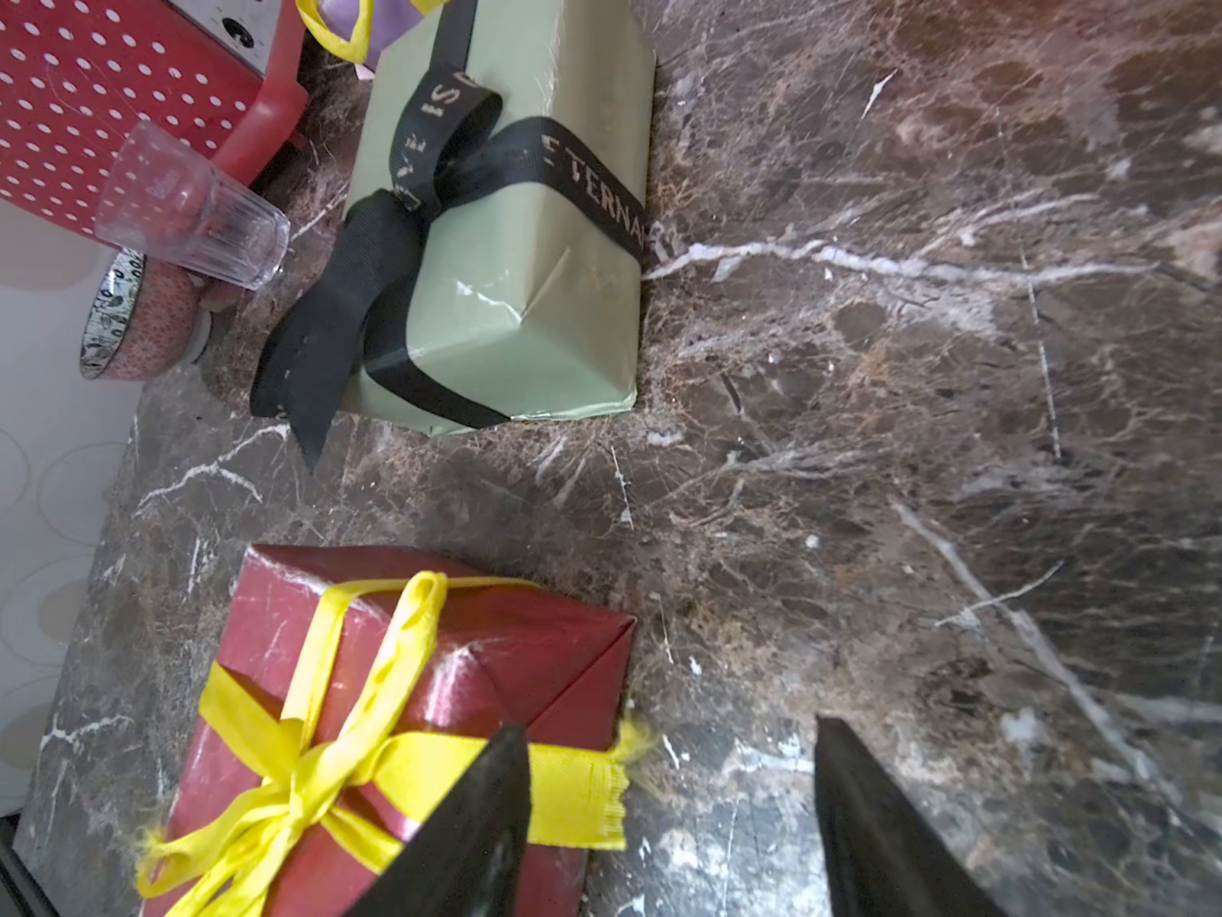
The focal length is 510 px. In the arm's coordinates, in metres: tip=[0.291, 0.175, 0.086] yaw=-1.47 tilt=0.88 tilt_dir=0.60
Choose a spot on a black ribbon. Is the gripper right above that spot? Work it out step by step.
Black ribbon: pixel (452, 163)
Going straight down, the gripper lands at: (796, 694)
Gap right in the image ≈ -0.086 m
Gap up in the image ≈ 0.159 m
Image right, in the arm's axes = (cos(yaw), sin(yaw)) = (cos(-1.47), sin(-1.47)) = (0.101, -0.995)
Image up, in the arm's axes = (-sin(yaw), cos(yaw)) = (0.995, 0.101)
Move = gap right · image right + gap up · image up = -0.086 · (0.101, -0.995) + 0.159 · (0.995, 0.101) = (0.150, 0.102) m
New position = tip + move = (0.291, 0.175) + (0.150, 0.102) = (0.441, 0.277) m
Distance to move = √(0.150² + 0.102²) = 0.181 m
Lined up (within 0.02 m)? 0.181 ≥ 0.02, so no
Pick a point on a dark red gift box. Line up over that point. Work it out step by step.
Dark red gift box: pixel (528, 660)
Going straight down, the gripper lands at: (796, 694)
Gap right in the image ≈ -0.058 m
Gap up in the image ≈ 0.010 m
Image right, in the arm's axes = (cos(yaw), sin(yaw)) = (cos(-1.47), sin(-1.47)) = (0.101, -0.995)
Image up, in the arm's axes = (-sin(yaw), cos(yaw)) = (0.995, 0.101)
Move = gap right · image right + gap up · image up = -0.058 · (0.101, -0.995) + 0.010 · (0.995, 0.101) = (0.004, 0.059) m
New position = tip + move = (0.291, 0.175) + (0.004, 0.059) = (0.295, 0.234) m
Distance to move = √(0.004² + 0.059²) = 0.059 m
Already lined up (within 0.02 m)? 0.059 ≥ 0.02, so no
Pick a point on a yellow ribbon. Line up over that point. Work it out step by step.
Yellow ribbon: pixel (233, 854)
Going straight down, the gripper lands at: (796, 694)
Gap right in the image ≈ -0.136 m
Gap up in the image ≈ -0.040 m
Image right, in the arm's axes = (cos(yaw), sin(yaw)) = (cos(-1.47), sin(-1.47)) = (0.101, -0.995)
Image up, in the arm's axes = (-sin(yaw), cos(yaw)) = (0.995, 0.101)
Move = gap right · image right + gap up · image up = -0.136 · (0.101, -0.995) + (-0.040) · (0.995, 0.101) = (-0.054, 0.131) m
New position = tip + move = (0.291, 0.175) + (-0.054, 0.131) = (0.237, 0.306) m
Distance to move = √((-0.054)² + 0.131²) = 0.142 m
Already lined up (within 0.02 m)? 0.142 ≥ 0.02, so no
